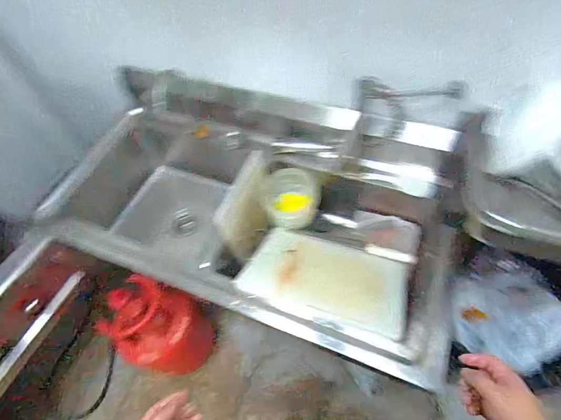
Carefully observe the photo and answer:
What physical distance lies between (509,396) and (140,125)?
1.259 m

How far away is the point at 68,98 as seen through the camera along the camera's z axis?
4.763ft

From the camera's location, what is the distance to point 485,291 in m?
1.025

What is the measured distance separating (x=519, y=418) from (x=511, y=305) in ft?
2.142

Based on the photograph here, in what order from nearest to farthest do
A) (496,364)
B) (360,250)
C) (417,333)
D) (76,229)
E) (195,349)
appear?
(496,364), (417,333), (360,250), (76,229), (195,349)

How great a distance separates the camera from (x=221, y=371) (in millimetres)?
1367

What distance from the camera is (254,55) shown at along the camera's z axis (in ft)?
3.921

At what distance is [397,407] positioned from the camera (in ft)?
4.097

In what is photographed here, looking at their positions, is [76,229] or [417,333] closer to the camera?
[417,333]

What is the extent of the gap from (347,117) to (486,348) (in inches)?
32.11

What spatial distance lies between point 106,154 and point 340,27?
90.2cm

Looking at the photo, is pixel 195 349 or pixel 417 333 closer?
pixel 417 333

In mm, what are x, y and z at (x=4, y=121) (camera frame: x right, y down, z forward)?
(-1116, -359, 1356)

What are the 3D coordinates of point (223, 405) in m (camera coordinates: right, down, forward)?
(-0.226, 0.780, 1.330)

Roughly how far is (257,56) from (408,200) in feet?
2.370

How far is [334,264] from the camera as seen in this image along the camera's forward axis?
35.05 inches

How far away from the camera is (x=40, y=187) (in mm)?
1547

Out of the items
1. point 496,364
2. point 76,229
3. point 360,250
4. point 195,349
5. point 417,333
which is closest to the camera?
point 496,364

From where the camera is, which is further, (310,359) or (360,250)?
(310,359)

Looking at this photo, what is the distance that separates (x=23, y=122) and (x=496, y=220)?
171.2cm

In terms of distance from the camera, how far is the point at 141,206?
1.243 metres

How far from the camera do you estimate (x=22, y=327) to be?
964 millimetres

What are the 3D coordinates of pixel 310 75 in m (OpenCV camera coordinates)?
(0.102, -0.449, 1.117)
